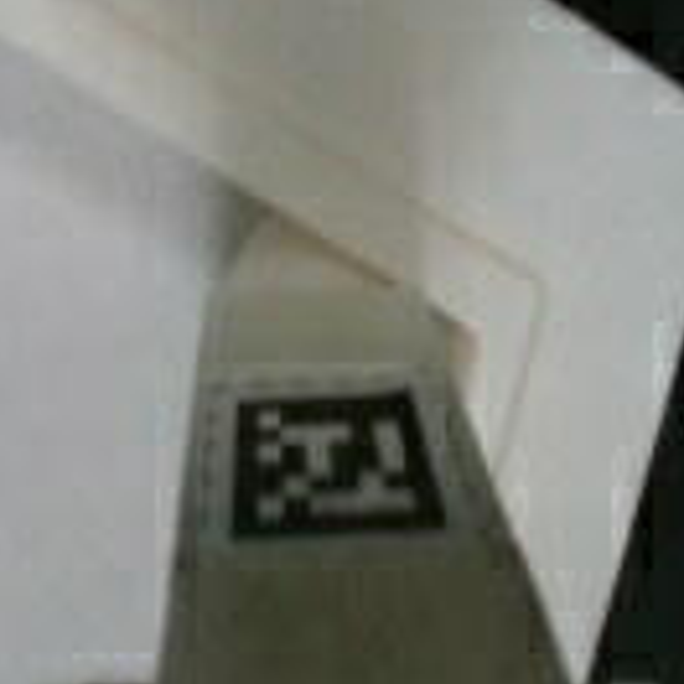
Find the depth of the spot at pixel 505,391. 0.120 meters or so.
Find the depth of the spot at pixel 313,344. 0.098 meters or so.
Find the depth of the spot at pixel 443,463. 0.081 meters or so.
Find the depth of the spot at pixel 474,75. 0.112 meters or so.
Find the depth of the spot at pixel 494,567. 0.070 meters or so.
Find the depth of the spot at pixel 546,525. 0.124 meters or so.
